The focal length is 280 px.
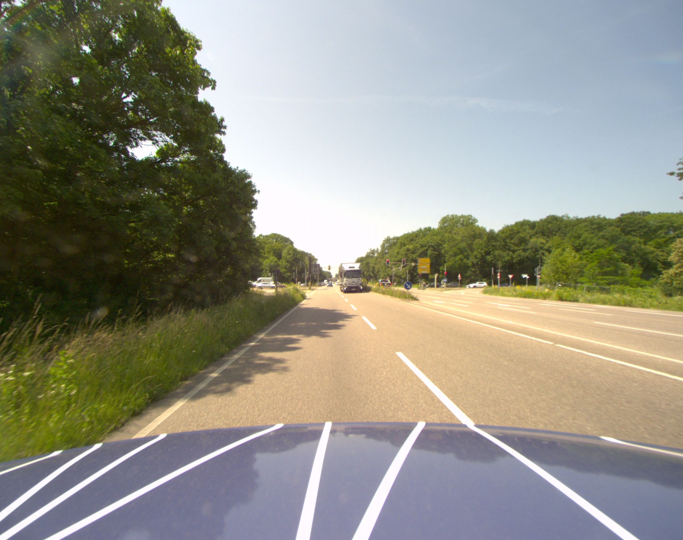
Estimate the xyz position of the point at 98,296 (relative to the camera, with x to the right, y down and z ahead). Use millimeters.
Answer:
(-10135, 1100, 10901)

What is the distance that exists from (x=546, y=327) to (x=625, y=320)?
6199 millimetres

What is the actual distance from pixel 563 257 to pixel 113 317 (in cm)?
5806

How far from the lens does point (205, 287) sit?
1932cm

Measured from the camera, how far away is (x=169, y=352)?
4821 millimetres

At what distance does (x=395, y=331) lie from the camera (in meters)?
8.90

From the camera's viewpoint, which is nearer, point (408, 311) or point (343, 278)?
point (408, 311)

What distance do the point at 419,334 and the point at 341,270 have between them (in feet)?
94.5

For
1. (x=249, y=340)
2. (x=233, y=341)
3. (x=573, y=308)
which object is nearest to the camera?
(x=233, y=341)

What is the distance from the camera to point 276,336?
8320 millimetres

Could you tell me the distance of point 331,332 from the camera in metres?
8.90

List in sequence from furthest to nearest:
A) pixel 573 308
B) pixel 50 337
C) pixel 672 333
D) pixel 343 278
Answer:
pixel 343 278 > pixel 573 308 > pixel 672 333 > pixel 50 337

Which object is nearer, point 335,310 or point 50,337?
point 50,337

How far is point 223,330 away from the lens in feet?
25.0

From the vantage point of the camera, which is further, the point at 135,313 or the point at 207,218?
the point at 207,218

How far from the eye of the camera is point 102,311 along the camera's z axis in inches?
451

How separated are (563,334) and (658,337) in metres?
2.86

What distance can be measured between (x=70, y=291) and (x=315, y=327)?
392 inches

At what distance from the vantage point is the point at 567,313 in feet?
50.3

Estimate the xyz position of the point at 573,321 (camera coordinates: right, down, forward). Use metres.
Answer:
(9.47, 2.14, 11.68)

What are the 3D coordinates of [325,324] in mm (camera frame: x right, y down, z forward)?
(-676, 2140, 10641)

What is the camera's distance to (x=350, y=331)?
914cm

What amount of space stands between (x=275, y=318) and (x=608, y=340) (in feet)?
35.6
